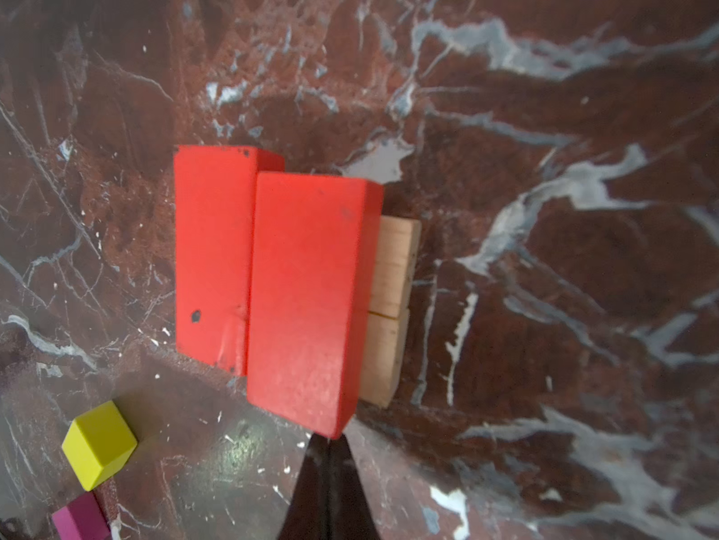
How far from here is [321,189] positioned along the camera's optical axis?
6.9 cm

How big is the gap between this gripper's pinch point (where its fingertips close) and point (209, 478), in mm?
88

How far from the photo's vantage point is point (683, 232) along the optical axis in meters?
0.074

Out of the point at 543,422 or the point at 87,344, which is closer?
the point at 543,422

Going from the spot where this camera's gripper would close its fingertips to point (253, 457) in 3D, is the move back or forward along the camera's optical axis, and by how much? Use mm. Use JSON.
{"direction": "forward", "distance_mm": 34}

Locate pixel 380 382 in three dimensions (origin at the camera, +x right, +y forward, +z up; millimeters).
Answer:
(5, 87, -30)

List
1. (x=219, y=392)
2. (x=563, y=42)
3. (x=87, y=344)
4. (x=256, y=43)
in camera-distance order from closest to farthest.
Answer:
(x=563, y=42), (x=256, y=43), (x=219, y=392), (x=87, y=344)

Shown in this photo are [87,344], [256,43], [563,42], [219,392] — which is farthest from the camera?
[87,344]

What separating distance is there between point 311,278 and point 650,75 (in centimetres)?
8.3

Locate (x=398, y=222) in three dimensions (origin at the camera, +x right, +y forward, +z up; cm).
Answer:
(0.9, 7.9, 1.1)

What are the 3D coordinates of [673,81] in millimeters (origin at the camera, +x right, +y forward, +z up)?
(64, 72, 37)

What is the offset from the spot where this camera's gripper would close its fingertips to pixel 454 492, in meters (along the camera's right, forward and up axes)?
(0.042, 0.006, -0.014)

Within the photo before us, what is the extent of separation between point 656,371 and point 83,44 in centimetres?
24.0

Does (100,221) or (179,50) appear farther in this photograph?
(100,221)

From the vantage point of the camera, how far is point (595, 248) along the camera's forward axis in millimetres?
80

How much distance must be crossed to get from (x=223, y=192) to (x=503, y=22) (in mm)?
81

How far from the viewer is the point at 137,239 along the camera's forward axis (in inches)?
5.33

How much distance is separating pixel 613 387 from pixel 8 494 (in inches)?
18.01

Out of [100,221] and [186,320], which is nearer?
[186,320]

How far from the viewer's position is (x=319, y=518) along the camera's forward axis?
0.204 feet

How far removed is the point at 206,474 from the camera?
0.459 ft

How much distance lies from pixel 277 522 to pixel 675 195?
6.50 inches

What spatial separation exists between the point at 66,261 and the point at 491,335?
222 mm

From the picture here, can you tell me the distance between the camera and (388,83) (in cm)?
9.0

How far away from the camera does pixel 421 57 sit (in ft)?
0.282

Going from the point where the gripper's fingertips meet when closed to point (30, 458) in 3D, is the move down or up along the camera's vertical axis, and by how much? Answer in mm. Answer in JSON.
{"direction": "down", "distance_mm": 93}

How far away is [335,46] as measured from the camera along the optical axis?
93 millimetres
